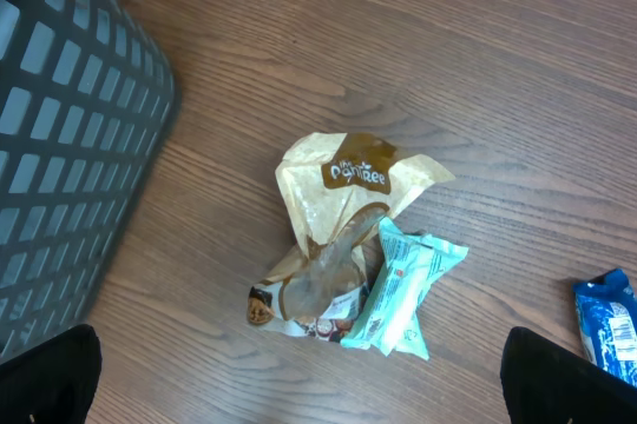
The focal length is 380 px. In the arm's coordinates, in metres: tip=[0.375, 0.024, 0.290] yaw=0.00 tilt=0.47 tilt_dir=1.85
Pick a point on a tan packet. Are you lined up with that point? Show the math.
Tan packet: pixel (350, 180)
Where the gripper would land: (331, 254)
Offset right in the image ≈ 0.015 m
Offset up in the image ≈ 0.060 m
Image right, in the arm's axes = (cos(yaw), sin(yaw)) = (cos(0.00), sin(0.00)) = (1.000, 0.000)
Image up, in the arm's axes = (-sin(yaw), cos(yaw)) = (0.000, 1.000)
Move = offset right × image right + offset up × image up = 0.015 × (1.000, 0.000) + 0.060 × (0.000, 1.000) = (0.015, 0.060) m
New position = tip + move = (0.375, 0.024) + (0.015, 0.060) = (0.390, 0.084) m
Length of the move = √(0.015² + 0.060²) = 0.062 m
Lined up (within 0.02 m)? 0.062 ≥ 0.02, so no
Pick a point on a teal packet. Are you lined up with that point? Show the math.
Teal packet: pixel (421, 257)
Where the gripper would land: (331, 254)
Offset right in the image ≈ 0.077 m
Offset up in the image ≈ -0.004 m
Image right, in the arm's axes = (cos(yaw), sin(yaw)) = (cos(0.00), sin(0.00)) = (1.000, 0.000)
Image up, in the arm's axes = (-sin(yaw), cos(yaw)) = (0.000, 1.000)
Move = offset right × image right + offset up × image up = 0.077 × (1.000, 0.000) + (-0.004) × (0.000, 1.000) = (0.077, -0.004) m
New position = tip + move = (0.375, 0.024) + (0.077, -0.004) = (0.452, 0.020) m
Length of the move = √(0.077² + (-0.004)²) = 0.077 m
Lined up (within 0.02 m)? 0.077 ≥ 0.02, so no
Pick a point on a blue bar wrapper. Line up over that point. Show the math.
Blue bar wrapper: pixel (613, 335)
Where the gripper would land: (331, 254)
Offset right in the image ≈ 0.239 m
Offset up in the image ≈ -0.067 m
Image right, in the arm's axes = (cos(yaw), sin(yaw)) = (cos(0.00), sin(0.00)) = (1.000, 0.000)
Image up, in the arm's axes = (-sin(yaw), cos(yaw)) = (0.000, 1.000)
Move = offset right × image right + offset up × image up = 0.239 × (1.000, 0.000) + (-0.067) × (0.000, 1.000) = (0.239, -0.067) m
New position = tip + move = (0.375, 0.024) + (0.239, -0.067) = (0.614, -0.043) m
Length of the move = √(0.239² + (-0.067)²) = 0.248 m
Lined up already (within 0.02 m)? 0.248 ≥ 0.02, so no
